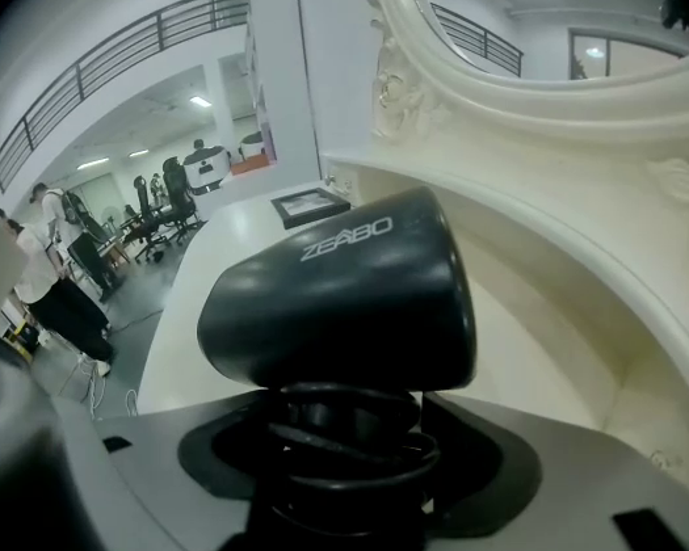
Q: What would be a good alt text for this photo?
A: A wrist-camera view of a black ZEABO device in front of a cream vanity table, with people and office chairs in the background.
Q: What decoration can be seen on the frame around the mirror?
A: The cream-coloured frame has carved, raised ornamental scrollwork.
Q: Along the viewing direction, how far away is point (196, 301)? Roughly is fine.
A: 0.19 m
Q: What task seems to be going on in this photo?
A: Handling an object at a dressing table
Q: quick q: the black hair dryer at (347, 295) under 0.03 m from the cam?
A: no
